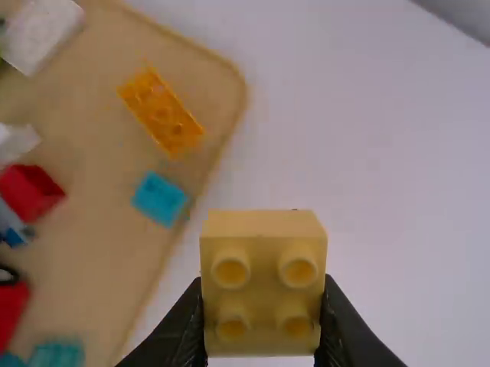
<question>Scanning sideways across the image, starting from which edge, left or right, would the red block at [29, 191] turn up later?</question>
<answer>right</answer>
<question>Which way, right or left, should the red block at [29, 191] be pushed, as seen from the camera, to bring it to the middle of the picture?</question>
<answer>right</answer>
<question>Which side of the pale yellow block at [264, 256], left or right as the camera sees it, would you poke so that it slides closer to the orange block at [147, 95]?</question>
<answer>right</answer>
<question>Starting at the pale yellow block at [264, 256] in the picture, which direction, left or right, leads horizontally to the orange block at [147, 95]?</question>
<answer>left</answer>
